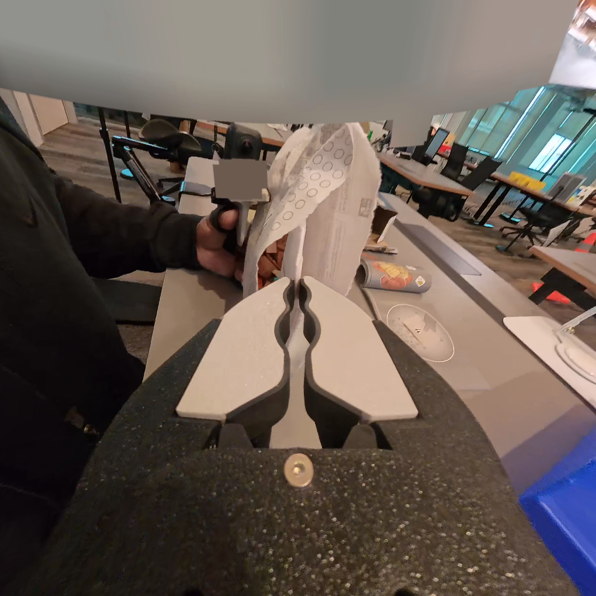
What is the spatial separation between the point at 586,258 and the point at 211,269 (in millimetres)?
2251

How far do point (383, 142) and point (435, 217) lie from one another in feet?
4.898

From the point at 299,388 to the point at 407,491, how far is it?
0.229m

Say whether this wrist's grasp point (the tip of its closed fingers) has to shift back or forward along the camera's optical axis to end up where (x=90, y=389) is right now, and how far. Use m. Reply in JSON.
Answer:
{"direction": "forward", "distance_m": 0.046}

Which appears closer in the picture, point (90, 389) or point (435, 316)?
point (90, 389)

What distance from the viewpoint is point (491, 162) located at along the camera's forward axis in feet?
8.736

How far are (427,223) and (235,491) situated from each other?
0.948 meters

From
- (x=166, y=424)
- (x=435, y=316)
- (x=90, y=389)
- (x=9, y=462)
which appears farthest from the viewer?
(x=435, y=316)

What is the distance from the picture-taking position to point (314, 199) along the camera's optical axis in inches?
5.24

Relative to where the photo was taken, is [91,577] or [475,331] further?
[475,331]

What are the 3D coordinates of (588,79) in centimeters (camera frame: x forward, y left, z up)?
(465.4, -540.5, 407.6)

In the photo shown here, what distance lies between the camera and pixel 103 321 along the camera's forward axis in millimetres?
221

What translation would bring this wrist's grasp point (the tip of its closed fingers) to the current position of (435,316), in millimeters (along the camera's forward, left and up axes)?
(281, -235, -41)

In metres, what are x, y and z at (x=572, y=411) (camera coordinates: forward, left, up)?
(0.342, -0.376, -0.156)

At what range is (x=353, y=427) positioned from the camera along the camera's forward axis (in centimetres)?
6.1

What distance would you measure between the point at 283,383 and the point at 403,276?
0.412 meters

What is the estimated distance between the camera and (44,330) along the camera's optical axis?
161 mm

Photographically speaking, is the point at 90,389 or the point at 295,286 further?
the point at 90,389

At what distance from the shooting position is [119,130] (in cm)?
328.4

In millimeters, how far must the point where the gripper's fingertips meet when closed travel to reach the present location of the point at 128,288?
420

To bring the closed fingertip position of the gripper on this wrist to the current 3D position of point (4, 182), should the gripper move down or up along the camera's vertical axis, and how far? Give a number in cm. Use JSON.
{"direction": "up", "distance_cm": 6.2}

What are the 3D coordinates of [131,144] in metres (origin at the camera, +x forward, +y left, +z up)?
(0.534, 0.355, 0.328)

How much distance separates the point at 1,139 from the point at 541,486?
500 mm

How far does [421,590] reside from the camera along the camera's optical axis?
0.121 feet

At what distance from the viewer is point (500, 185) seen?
3.849 metres

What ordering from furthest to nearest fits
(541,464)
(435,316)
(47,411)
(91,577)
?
(435,316) → (541,464) → (47,411) → (91,577)

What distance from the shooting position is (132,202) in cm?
210.7
